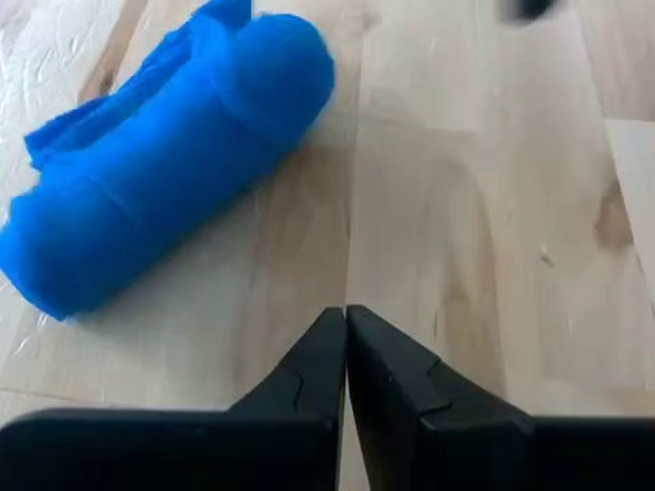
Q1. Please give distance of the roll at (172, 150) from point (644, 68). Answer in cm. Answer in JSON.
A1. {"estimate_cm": 18.3}

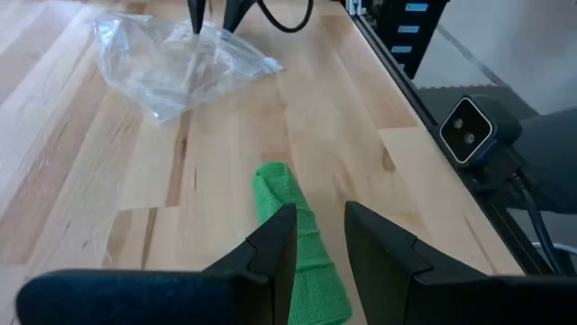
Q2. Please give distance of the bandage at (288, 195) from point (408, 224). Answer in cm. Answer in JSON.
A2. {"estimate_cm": 10.2}

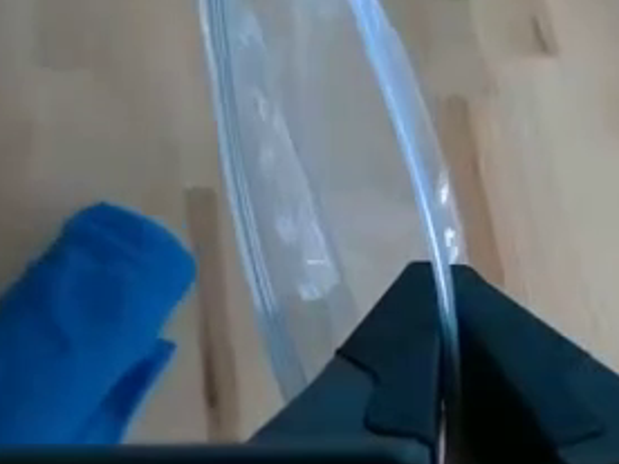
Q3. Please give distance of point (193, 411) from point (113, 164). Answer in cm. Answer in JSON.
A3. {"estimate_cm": 8.0}

